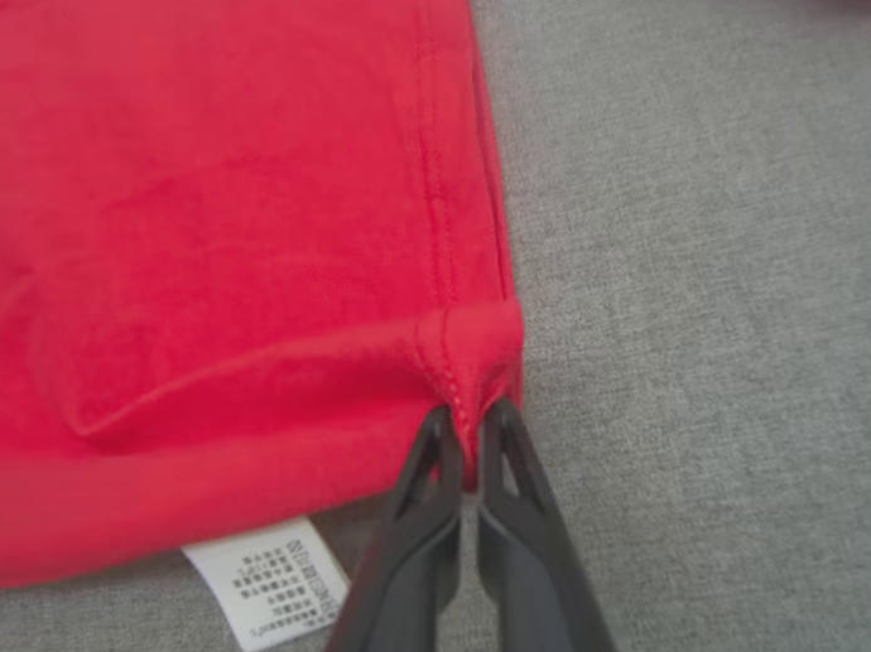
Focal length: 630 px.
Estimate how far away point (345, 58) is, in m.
0.185
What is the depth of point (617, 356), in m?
0.140
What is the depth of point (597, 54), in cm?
17.2
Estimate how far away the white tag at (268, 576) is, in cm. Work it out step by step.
Real size ≈ 2.5 cm
Endpoints: (252, 532), (291, 638)
Size in pixels = √((291 − 252)² + (638 − 532)²) = 113 px
Distance from the camera = focal length × real size / size in pixels = 630 × 2.5 / 113 = 13.9 cm
